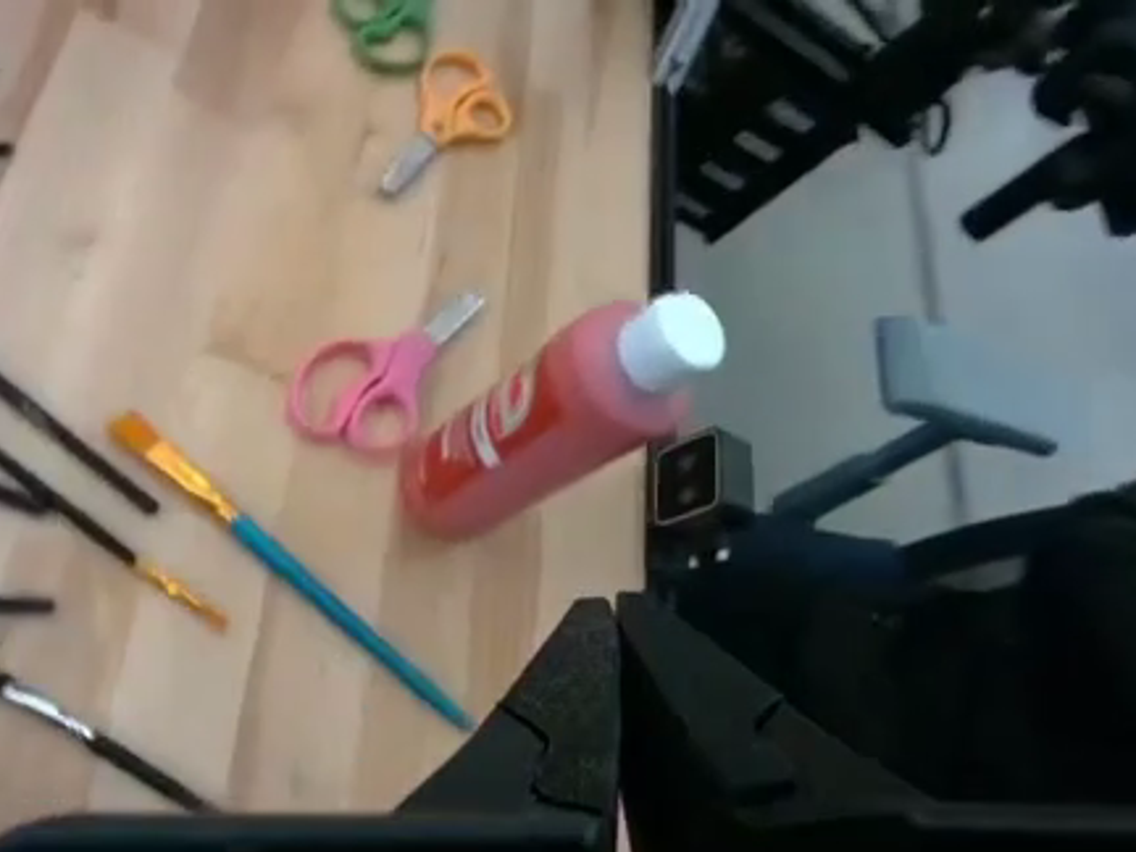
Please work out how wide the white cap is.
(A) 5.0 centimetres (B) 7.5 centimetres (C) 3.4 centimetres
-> C
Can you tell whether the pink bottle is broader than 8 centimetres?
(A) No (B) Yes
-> A
